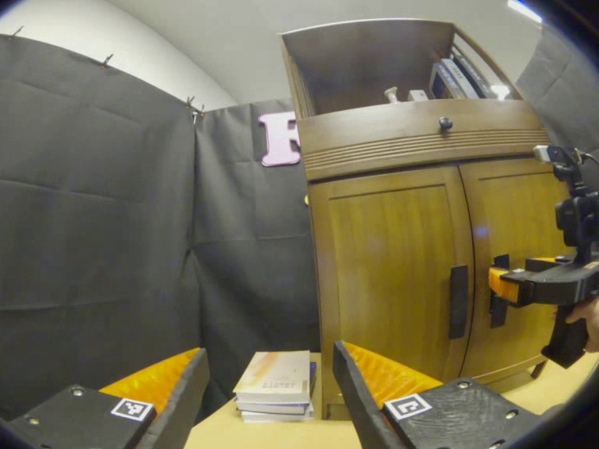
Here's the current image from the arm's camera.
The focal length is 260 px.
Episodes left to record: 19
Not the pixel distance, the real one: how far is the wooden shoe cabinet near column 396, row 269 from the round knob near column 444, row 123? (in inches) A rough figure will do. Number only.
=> 12
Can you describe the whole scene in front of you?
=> A tall brown wooden cabinet with two doors, a drawer and an open top shelf stands in front of dark cloth, with a stack of books beside its base. My two gripper fingers, with orange inner parts, reach in from the bottom of the view. On the right, a hand holds another black and orange gripper near one of the cabinet's door handles.
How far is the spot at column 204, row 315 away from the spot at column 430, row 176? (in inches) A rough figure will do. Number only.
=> 40
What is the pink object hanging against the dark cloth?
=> A letter F
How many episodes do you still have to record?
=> I still have 19 episodes to record.
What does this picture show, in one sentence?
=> It shows a gripper's view of a wooden cabinet against dark cloth, with a second hand-held gripper by one of the doors on the right.
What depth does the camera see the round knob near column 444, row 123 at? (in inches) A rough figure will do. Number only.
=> 14
